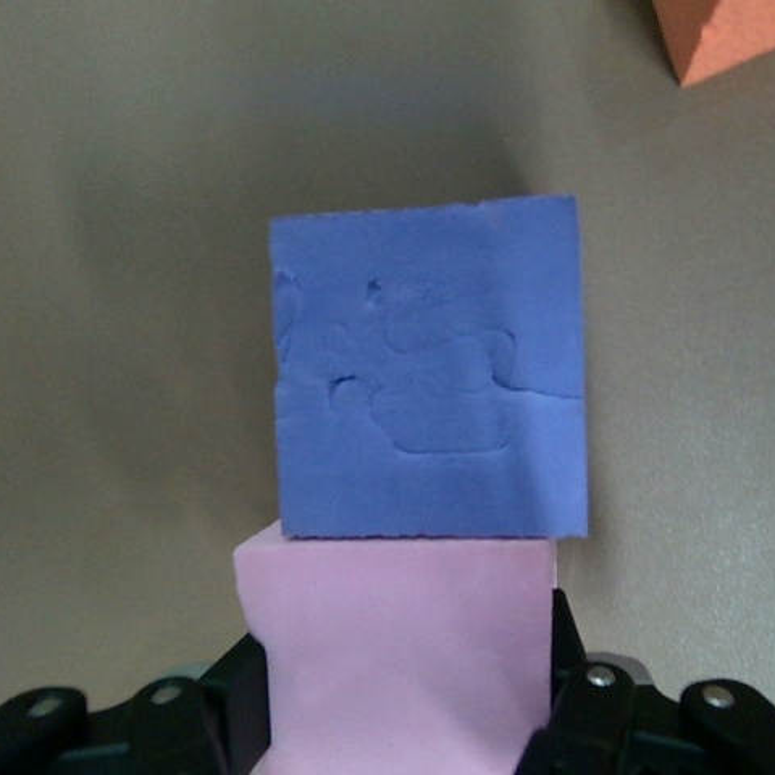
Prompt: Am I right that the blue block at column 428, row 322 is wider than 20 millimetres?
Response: Yes

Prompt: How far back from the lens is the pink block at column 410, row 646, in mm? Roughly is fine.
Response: About 112 millimetres

